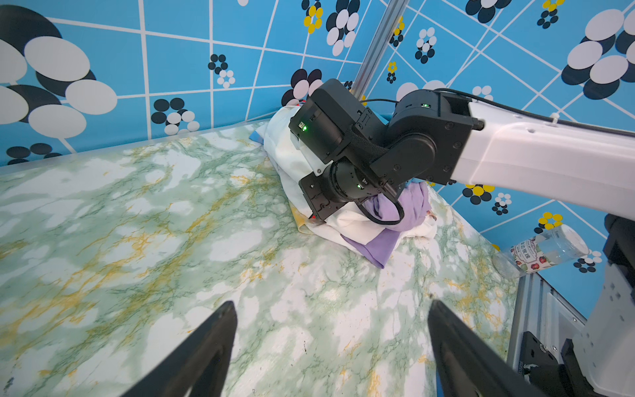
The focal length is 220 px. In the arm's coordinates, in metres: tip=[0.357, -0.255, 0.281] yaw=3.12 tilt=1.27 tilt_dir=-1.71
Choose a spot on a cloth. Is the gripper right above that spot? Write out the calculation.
Cloth: pixel (347, 228)
Spot straight below the gripper: (250, 384)
Offset right in the picture ≈ 0.121 m
Offset up in the picture ≈ 0.207 m
Picture right, in the arm's axes = (cos(yaw), sin(yaw)) = (cos(3.12), sin(3.12)) = (-1.000, 0.022)
Picture up, in the arm's axes = (-sin(yaw), cos(yaw)) = (-0.022, -1.000)
Move = offset right × picture right + offset up × picture up = 0.121 × (-1.000, 0.022) + 0.207 × (-0.022, -1.000) = (-0.126, -0.204) m
New position = tip + move = (0.357, -0.255) + (-0.126, -0.204) = (0.231, -0.459) m
Distance to move = √((-0.126)² + (-0.204)²) = 0.240 m
Lined up (within 0.02 m)? 0.240 ≥ 0.02, so no
